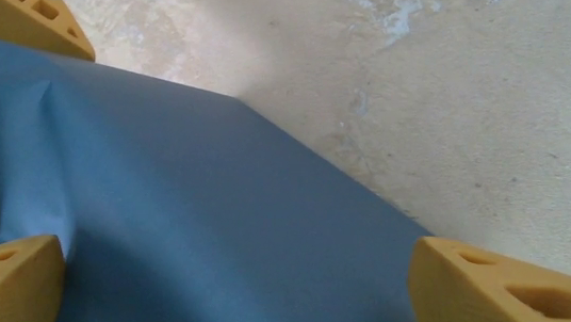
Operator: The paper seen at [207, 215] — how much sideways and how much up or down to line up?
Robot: Left: 0.7cm and up: 1.0cm
